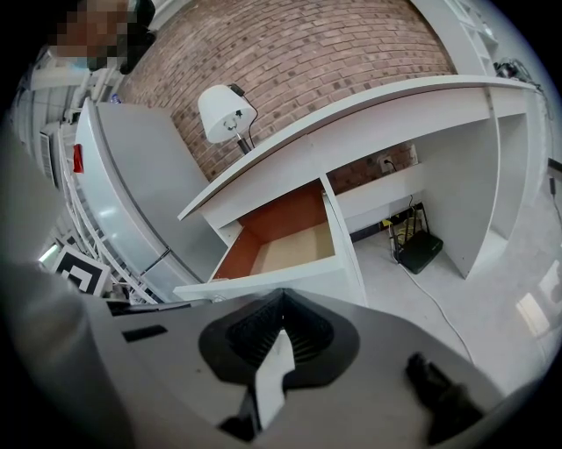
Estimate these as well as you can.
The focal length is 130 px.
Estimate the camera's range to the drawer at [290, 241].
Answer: Looks like 0.40 meters.
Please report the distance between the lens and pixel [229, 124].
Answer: I'd estimate 0.44 meters.
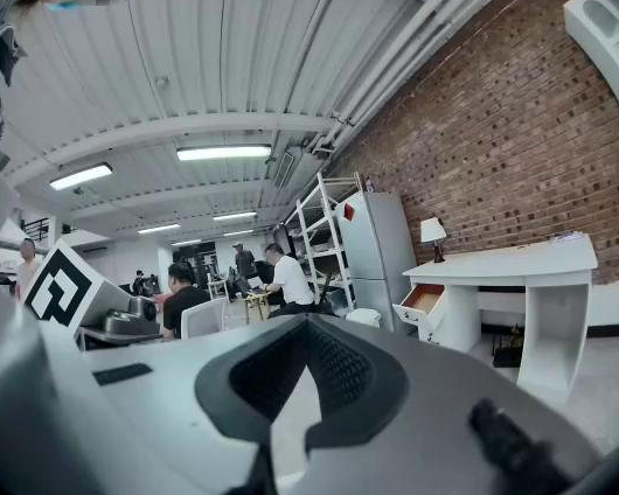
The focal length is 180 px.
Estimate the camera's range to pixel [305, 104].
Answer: Looks like 1.89 meters.
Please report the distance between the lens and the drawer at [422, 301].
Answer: I'd estimate 1.24 meters.
